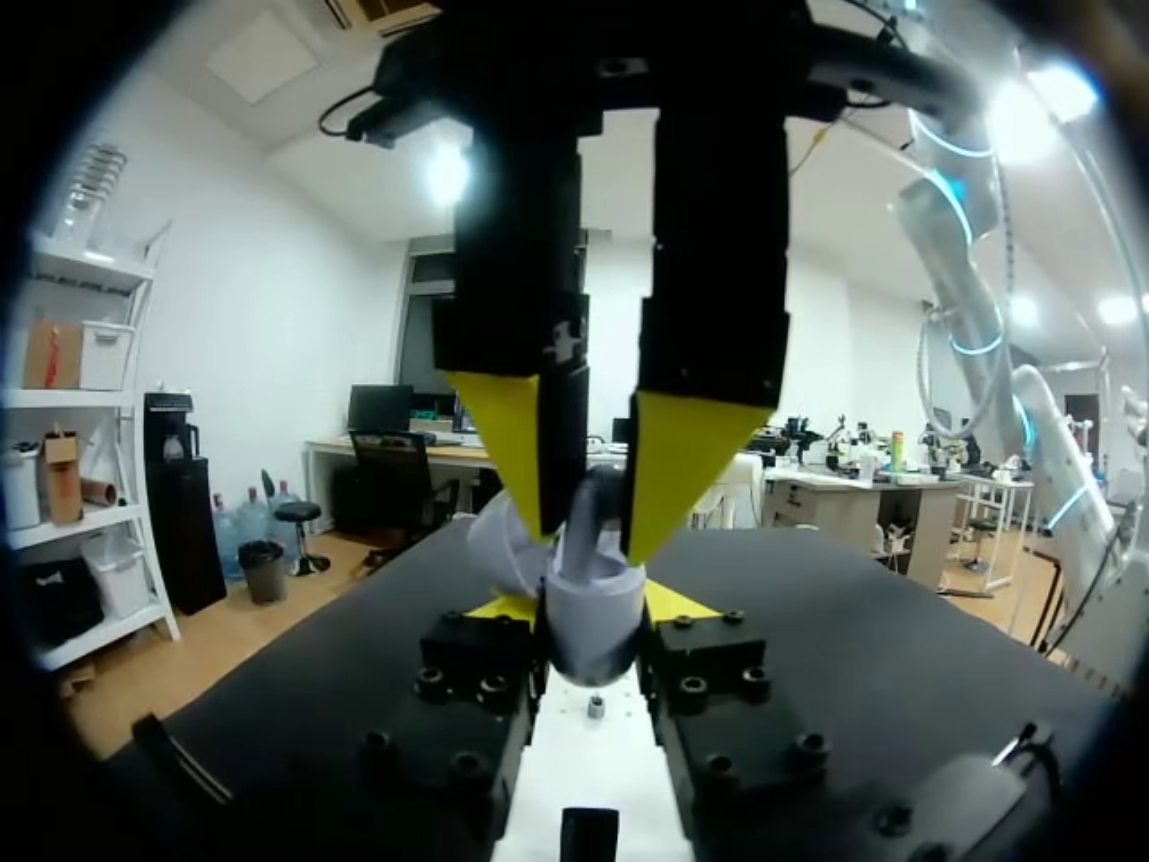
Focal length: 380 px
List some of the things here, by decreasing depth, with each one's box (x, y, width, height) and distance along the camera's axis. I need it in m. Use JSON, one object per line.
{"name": "black computer monitor", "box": [411, 390, 45, 30], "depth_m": 2.994}
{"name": "black computer monitor", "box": [348, 384, 65, 49], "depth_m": 2.418}
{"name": "black office chair", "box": [350, 431, 110, 138], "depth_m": 1.680}
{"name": "black stool", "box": [275, 501, 55, 75], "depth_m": 1.587}
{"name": "white lab bench", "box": [763, 469, 201, 120], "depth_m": 1.311}

